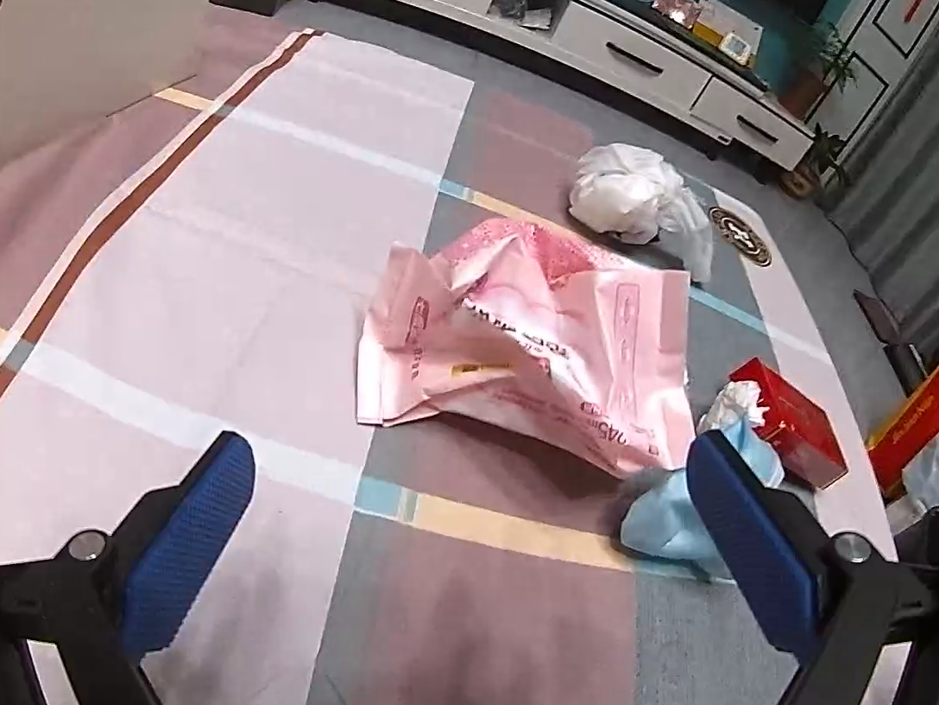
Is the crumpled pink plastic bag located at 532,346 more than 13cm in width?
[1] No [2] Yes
1
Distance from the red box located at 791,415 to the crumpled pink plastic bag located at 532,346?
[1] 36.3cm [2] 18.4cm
2
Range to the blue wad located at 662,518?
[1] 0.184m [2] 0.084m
1
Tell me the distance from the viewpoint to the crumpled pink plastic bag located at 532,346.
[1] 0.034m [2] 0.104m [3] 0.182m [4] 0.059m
3
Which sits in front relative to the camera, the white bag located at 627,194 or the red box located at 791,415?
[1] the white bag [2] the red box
2
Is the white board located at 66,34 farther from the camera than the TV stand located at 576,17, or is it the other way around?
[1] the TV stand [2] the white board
1
